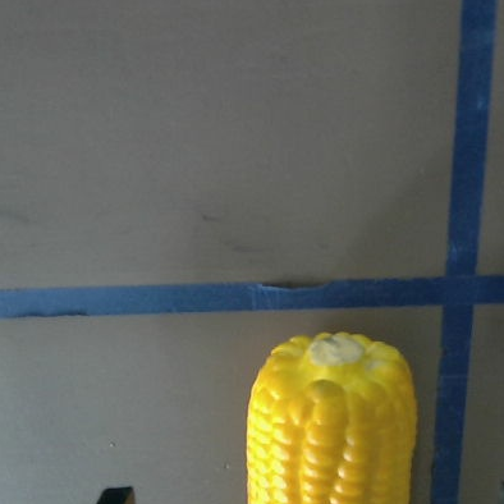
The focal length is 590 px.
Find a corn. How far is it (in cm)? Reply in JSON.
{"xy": [331, 408], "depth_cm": 15.6}
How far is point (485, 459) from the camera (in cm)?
21.1
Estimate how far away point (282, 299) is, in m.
0.193
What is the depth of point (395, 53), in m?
0.169
